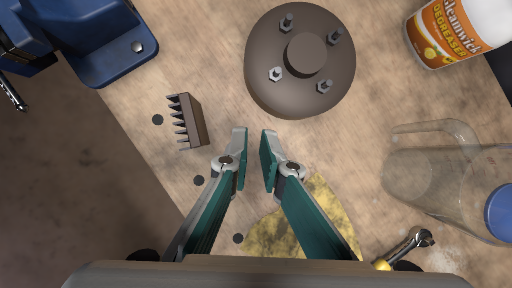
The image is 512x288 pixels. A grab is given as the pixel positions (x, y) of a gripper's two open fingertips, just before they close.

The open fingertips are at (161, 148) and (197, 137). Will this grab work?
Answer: No

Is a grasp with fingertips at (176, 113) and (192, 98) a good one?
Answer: No

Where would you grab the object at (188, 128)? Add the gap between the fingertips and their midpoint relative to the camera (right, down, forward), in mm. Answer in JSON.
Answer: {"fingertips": [[171, 126], [208, 119]], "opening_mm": 50, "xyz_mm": [-91, -29, 289]}

